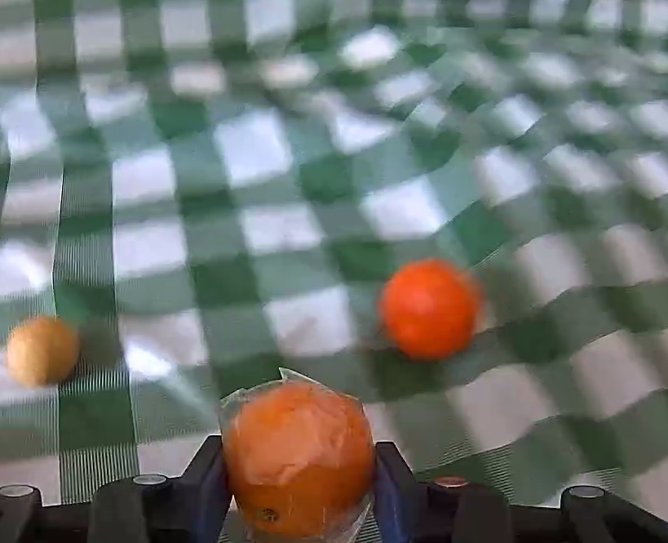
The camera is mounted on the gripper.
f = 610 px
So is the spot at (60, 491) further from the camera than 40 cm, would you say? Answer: Nope
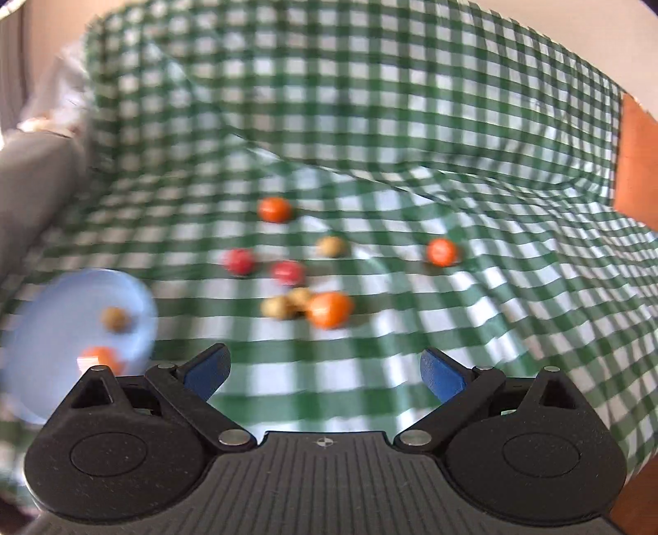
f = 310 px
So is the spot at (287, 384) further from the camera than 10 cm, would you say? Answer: Yep
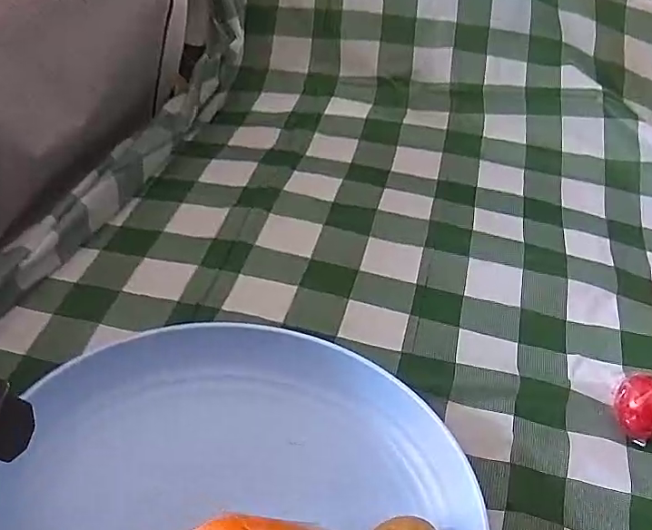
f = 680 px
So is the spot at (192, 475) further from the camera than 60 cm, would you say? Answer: Nope
